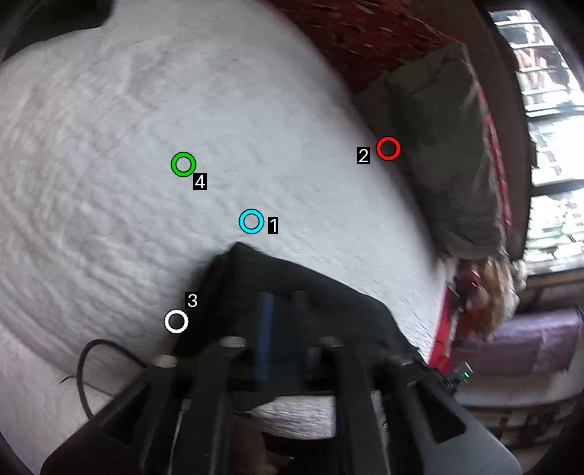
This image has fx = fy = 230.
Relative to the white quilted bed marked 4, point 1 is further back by 3.9 centimeters.
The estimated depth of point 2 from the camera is 43.1 centimeters.
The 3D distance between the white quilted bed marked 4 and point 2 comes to 43.7 centimeters.
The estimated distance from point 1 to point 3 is 10.8 centimeters.
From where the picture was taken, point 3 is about 15.5 centimeters away.
